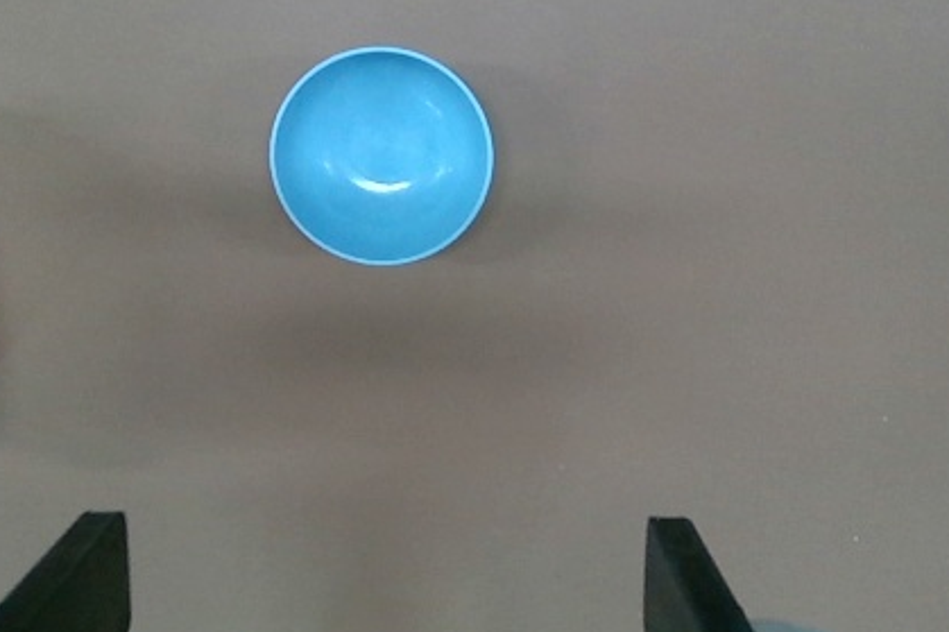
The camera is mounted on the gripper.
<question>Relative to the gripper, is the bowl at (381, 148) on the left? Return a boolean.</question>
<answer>True</answer>
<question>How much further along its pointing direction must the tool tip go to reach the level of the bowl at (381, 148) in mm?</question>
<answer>Approx. 416 mm.</answer>
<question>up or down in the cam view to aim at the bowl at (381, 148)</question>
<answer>Up.</answer>
